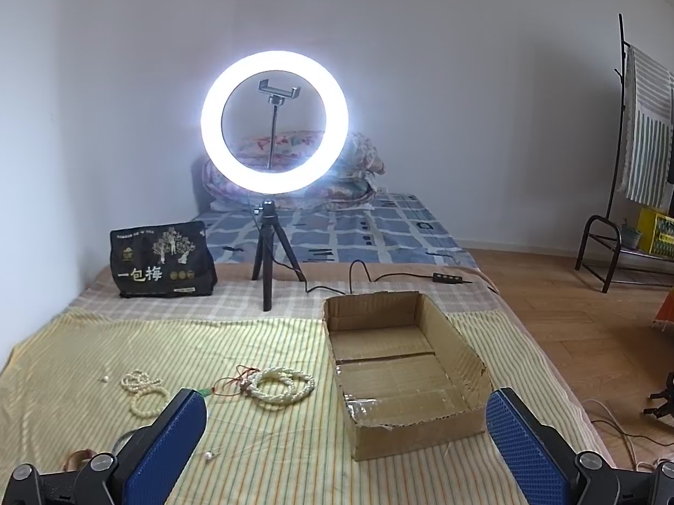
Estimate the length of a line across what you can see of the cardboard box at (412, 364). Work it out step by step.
Real size ≈ 18.7 cm
Endpoints: (336, 381), (473, 351)
Size in pixels = √((473 - 336)² + (381 - 351)²) = 140 px
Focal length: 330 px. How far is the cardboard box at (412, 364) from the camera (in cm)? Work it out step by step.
Depth = focal length · real size / size in pixels = 330 · 18.7 / 140 = 44.1 cm
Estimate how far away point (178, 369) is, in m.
0.442
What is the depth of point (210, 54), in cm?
115.7
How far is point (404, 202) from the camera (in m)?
1.582
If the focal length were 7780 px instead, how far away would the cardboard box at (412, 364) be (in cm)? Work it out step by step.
Depth = focal length · real size / size in pixels = 7780 · 18.7 / 140 = 1039.2 cm
